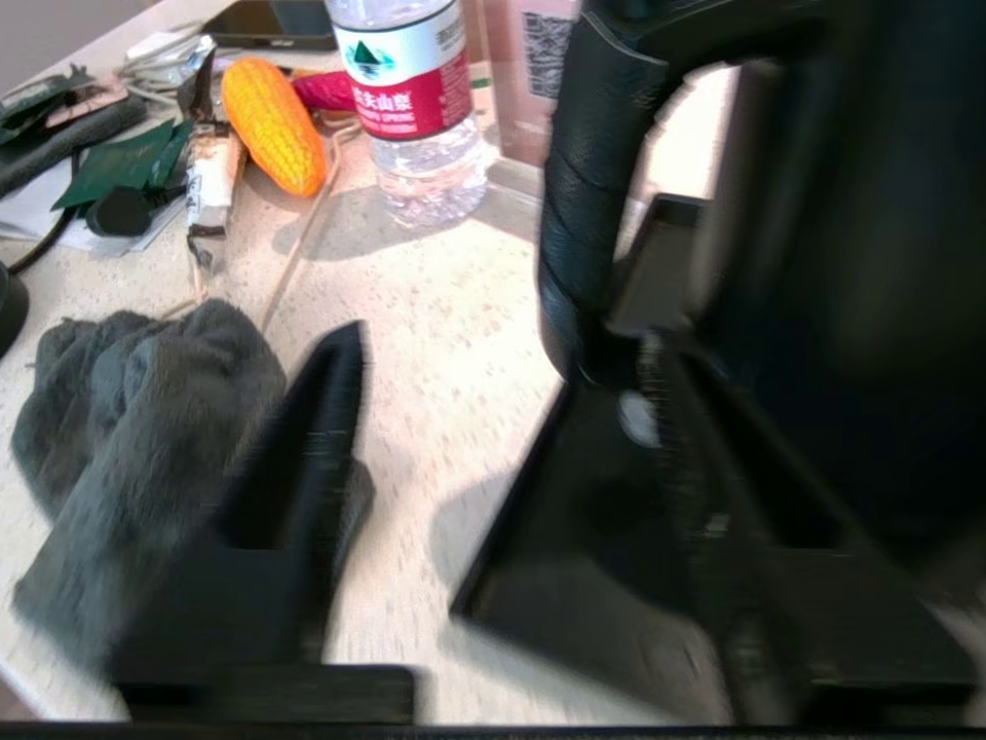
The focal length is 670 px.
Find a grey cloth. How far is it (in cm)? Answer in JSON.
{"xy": [130, 431], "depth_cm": 25.0}
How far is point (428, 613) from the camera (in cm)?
25.0
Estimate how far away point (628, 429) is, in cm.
27.1
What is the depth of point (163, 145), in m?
0.46
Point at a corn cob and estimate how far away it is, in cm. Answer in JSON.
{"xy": [273, 124], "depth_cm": 41.8}
